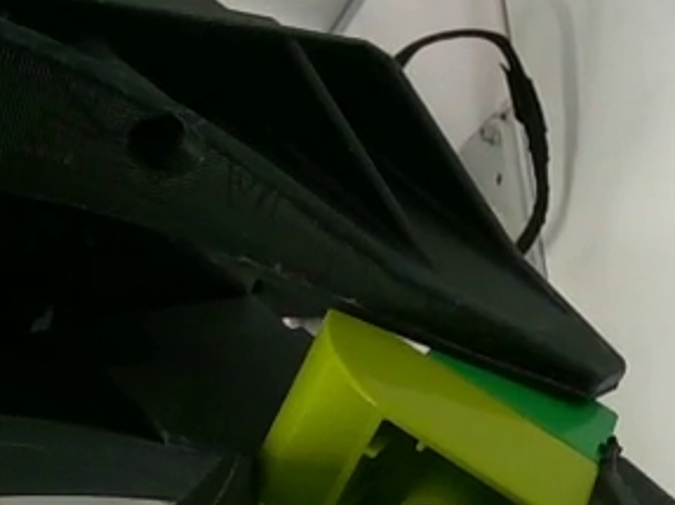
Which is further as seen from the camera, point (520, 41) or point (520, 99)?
point (520, 41)

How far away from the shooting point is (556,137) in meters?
0.504

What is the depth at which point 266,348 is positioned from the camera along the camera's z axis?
0.628 ft

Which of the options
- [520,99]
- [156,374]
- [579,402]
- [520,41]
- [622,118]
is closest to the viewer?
[579,402]

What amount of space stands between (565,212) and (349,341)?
0.375 meters

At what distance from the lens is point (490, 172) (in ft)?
1.786

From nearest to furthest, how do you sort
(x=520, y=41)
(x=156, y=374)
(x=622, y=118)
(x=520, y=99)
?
1. (x=156, y=374)
2. (x=622, y=118)
3. (x=520, y=99)
4. (x=520, y=41)

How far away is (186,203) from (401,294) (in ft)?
0.111

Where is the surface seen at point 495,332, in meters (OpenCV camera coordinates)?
(0.024, 0.012, 0.142)

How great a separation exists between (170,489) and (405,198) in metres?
0.065

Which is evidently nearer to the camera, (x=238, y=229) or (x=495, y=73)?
(x=238, y=229)

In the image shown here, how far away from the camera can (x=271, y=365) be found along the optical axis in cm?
18.6

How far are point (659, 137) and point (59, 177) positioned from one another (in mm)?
353

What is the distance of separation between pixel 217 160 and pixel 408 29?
1.911 feet

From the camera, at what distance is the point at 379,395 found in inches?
4.98

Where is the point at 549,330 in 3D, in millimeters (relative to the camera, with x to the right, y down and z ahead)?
(34, 12, 146)

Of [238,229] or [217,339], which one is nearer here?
[238,229]

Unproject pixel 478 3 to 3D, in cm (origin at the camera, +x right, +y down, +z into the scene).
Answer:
(8.9, -15.6, 59.0)

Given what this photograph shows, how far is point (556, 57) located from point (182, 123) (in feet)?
1.375

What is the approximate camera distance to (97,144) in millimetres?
126

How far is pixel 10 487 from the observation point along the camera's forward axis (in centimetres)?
15.5

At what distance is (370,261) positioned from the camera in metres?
0.139

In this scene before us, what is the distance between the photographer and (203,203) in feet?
0.434
